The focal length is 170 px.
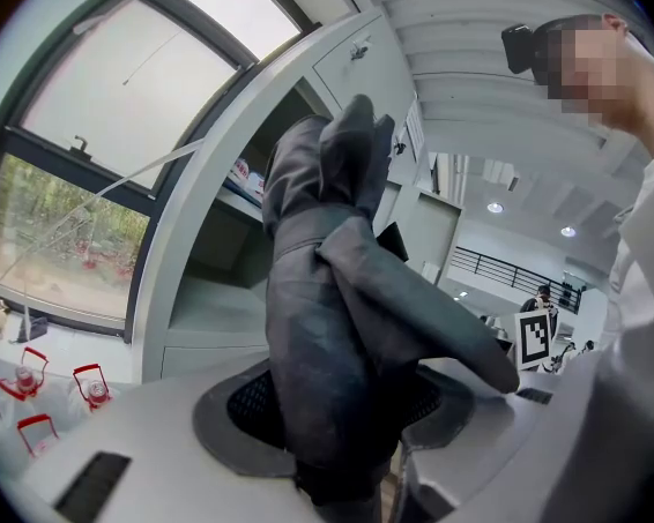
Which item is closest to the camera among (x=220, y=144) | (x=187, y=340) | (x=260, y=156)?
(x=220, y=144)

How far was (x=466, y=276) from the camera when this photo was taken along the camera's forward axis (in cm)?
544.0

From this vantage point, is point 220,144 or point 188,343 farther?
point 188,343

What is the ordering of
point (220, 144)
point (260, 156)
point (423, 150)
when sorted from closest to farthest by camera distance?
point (220, 144) < point (260, 156) < point (423, 150)

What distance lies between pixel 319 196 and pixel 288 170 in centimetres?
3.2

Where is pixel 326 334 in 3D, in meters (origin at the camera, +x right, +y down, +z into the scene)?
(0.000, 0.035, 0.080)

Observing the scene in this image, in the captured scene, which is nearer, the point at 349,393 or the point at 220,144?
the point at 349,393

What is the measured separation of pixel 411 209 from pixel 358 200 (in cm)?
29.5

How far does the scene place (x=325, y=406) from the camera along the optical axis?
67 millimetres

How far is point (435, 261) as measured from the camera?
336 mm

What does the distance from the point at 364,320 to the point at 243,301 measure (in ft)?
1.316

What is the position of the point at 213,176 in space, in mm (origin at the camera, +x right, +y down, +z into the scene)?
(-134, -101, 173)

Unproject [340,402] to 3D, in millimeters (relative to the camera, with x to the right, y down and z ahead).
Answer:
(6, 66, 69)

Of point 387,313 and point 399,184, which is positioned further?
point 399,184

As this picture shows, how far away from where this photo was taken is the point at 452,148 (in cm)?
128.2

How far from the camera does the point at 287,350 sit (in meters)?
0.079

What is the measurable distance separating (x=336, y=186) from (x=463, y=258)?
298.75 inches

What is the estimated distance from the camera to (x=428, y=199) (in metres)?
0.353

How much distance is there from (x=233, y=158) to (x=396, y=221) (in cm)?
31.5

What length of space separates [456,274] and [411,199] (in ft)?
23.343

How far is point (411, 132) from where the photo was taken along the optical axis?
1.689ft

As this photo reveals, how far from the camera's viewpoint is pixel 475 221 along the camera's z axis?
4968 millimetres

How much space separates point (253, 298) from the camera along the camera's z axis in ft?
1.532
